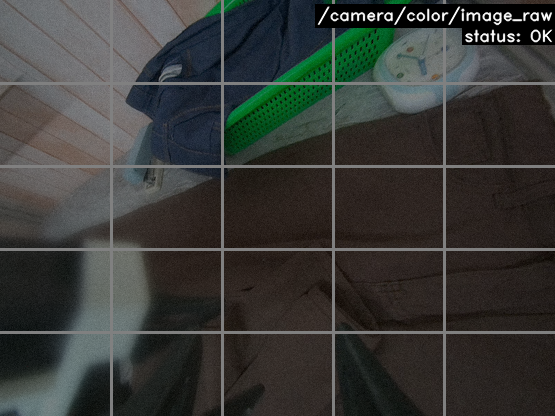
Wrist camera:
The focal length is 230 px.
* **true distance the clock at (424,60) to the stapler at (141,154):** 49 cm.
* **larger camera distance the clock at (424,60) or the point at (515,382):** The clock at (424,60).
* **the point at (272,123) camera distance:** 36 cm.
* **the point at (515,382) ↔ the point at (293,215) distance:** 24 cm.
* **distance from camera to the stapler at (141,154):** 46 cm.
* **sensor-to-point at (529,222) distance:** 22 cm.
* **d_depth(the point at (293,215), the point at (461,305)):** 11 cm.
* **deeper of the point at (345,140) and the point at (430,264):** The point at (345,140).
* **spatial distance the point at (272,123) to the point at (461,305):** 31 cm.
